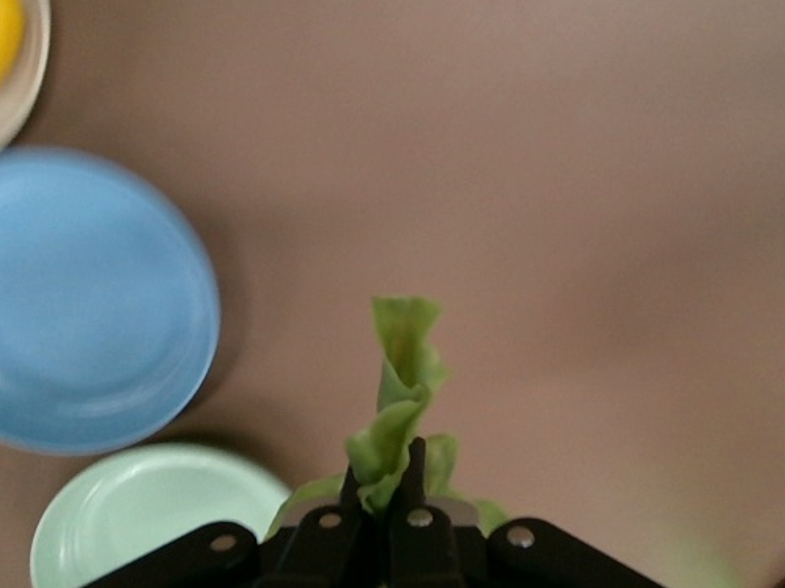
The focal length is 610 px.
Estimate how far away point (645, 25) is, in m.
0.379
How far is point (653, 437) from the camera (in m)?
0.461
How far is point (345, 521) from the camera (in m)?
0.116
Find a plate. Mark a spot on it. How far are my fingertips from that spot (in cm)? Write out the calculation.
Where the fingertips would meet: pixel (389, 466), depth ≈ 16.4 cm
Plate: pixel (137, 500), depth ≈ 40.2 cm
Ahead = object depth - fingertip depth = 40.2 - 16.4 = 23.8 cm
Right of the fingertips ≈ -18.4 cm
Down from the fingertips ≈ 11.1 cm
Total distance = √(ahead² + right² + down²) = √(23.8² + (-18.4)² + 11.1²) = 32.1 cm
